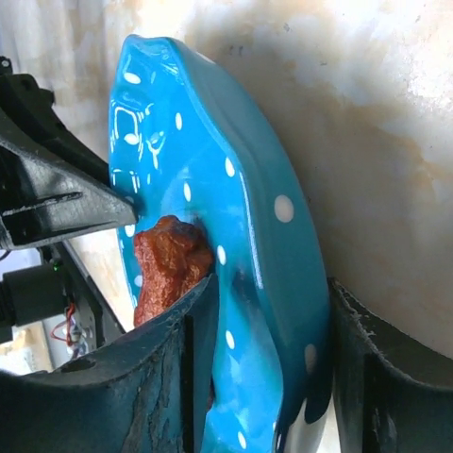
To bring the tool in line with the blue white-dotted plate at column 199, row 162, nudge it left.
Moving straight along its axis, the tool tip reaches the level of the blue white-dotted plate after 4.8 cm.
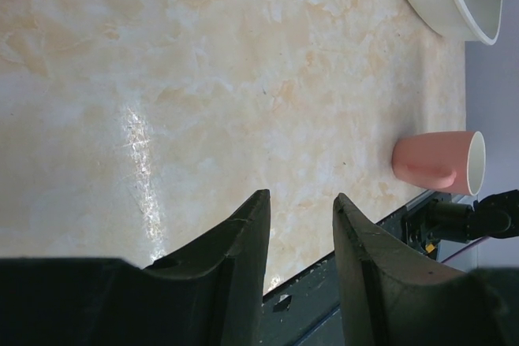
To bring the tool in line with the pink mug, nudge it right.
Moving straight along its axis, the tool tip reaches the level of the pink mug after 18.3 cm.
